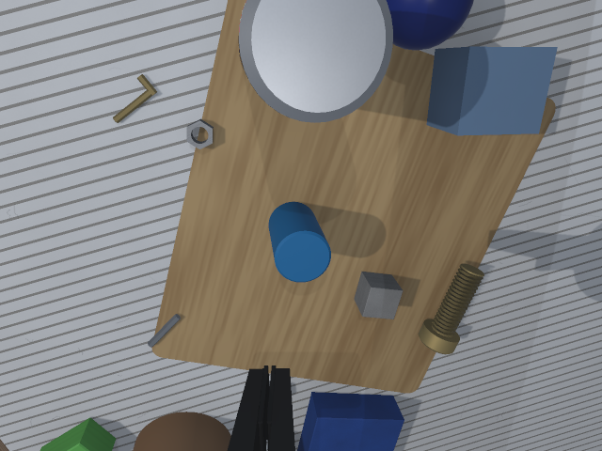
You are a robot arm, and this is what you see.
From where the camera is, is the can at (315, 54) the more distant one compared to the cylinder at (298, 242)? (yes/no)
No.
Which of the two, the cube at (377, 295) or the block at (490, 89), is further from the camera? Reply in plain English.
Of the two, the cube at (377, 295) and the block at (490, 89), the farther is the cube.
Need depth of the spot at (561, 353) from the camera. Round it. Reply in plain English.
The camera is separated from the spot at (561, 353) by 15 inches.
